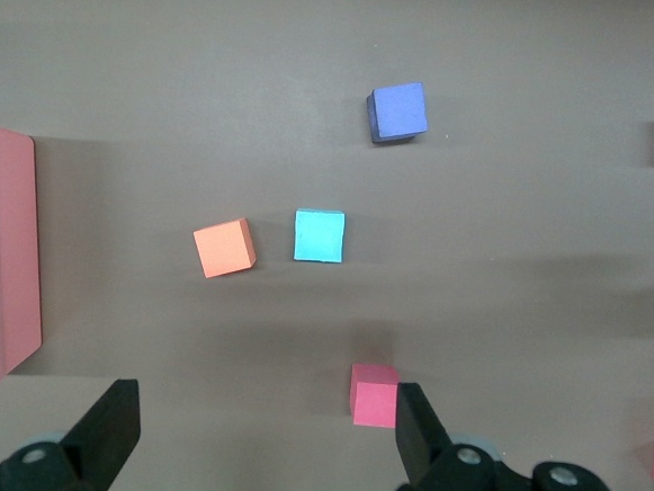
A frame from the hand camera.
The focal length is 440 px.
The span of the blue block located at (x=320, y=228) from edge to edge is 0.058 metres.
